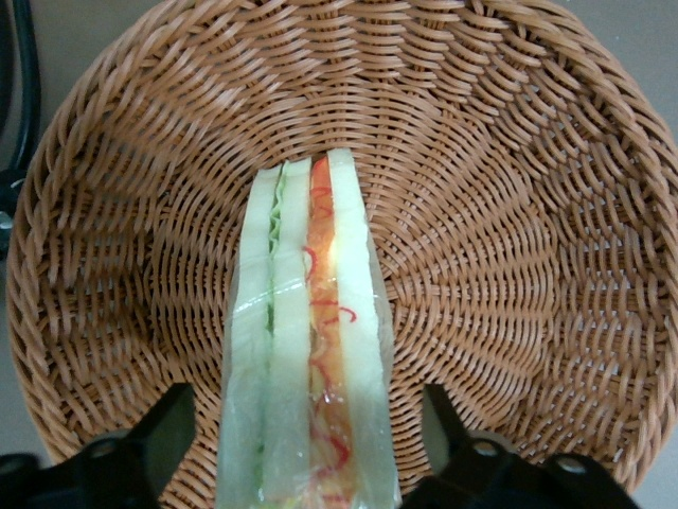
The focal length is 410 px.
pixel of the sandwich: 307,340
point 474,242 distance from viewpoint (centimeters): 20.5
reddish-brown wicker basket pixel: 510,212
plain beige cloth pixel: Not in frame.
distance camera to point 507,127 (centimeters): 19.9
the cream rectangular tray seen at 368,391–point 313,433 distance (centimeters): Not found.
